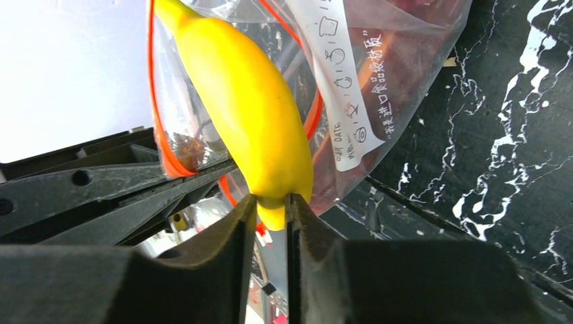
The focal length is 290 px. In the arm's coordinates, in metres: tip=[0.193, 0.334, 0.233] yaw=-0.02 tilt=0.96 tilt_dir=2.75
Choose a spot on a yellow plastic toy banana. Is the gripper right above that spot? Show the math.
Yellow plastic toy banana: pixel (243, 91)
Spot straight below the gripper: (270, 198)
Gap right in the image ≈ -0.008 m
Gap up in the image ≈ 0.055 m
Image right, in the arm's axes = (cos(yaw), sin(yaw)) = (cos(-0.02), sin(-0.02)) = (1.000, -0.020)
Image up, in the arm's axes = (-sin(yaw), cos(yaw)) = (0.020, 1.000)
Move = gap right × image right + gap up × image up = -0.008 × (1.000, -0.020) + 0.055 × (0.020, 1.000) = (-0.007, 0.055) m
Goal = tip + move = (0.193, 0.334) + (-0.007, 0.055) = (0.186, 0.389) m
Distance to move = √((-0.007)² + 0.055²) = 0.055 m
Lined up (within 0.02 m)? 0.055 ≥ 0.02, so no
